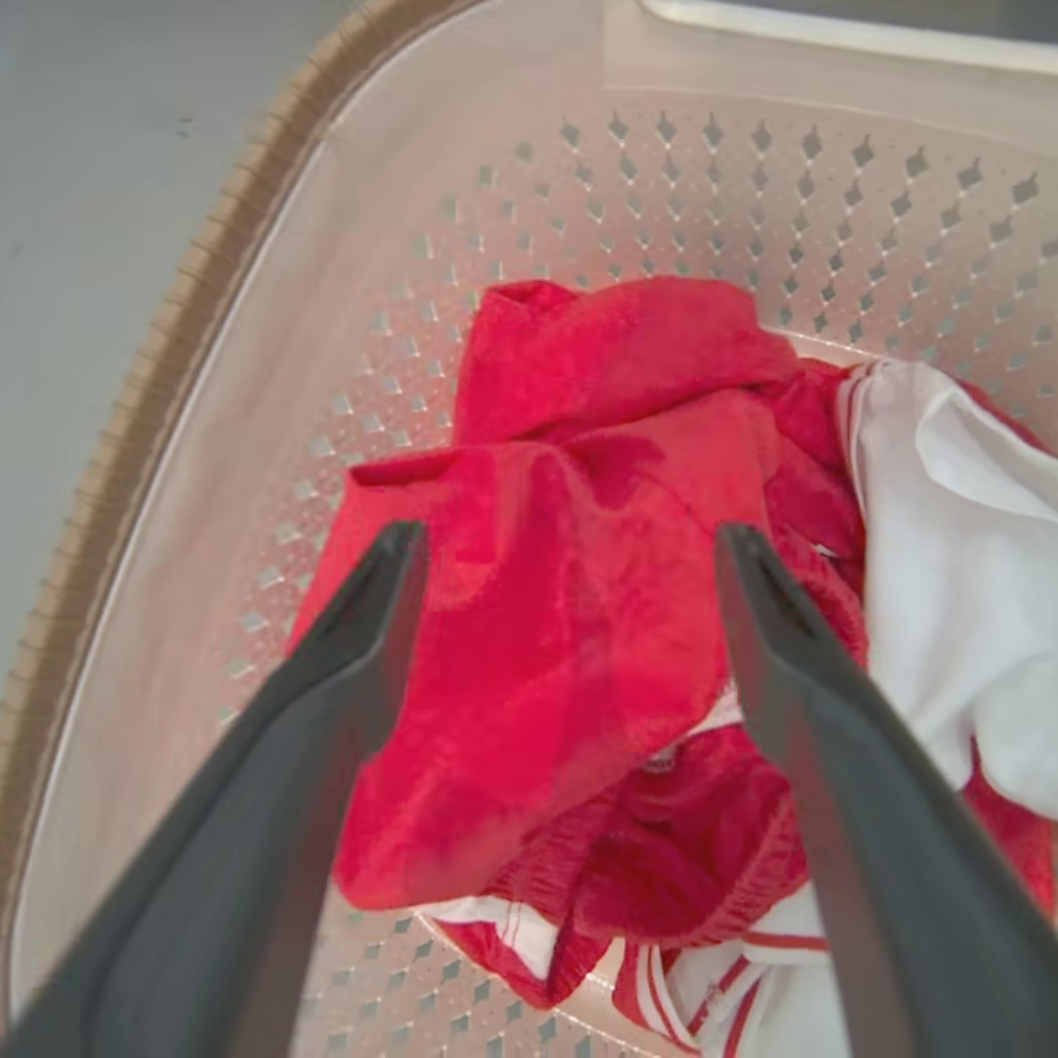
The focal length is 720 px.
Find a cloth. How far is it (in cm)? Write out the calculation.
Location: (1010, 585)
Edges: (986, 407), (1033, 810)
Size in pixels = sqrt((1033 - 986)^2 + (810 - 407)^2) = 406 px
True size ≈ 10.7 cm
Distance from the camera = focal length * true size / size in pixels = 720 * 10.7 / 406 = 19.0 cm
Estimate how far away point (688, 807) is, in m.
0.213
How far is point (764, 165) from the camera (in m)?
0.186
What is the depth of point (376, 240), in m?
0.177
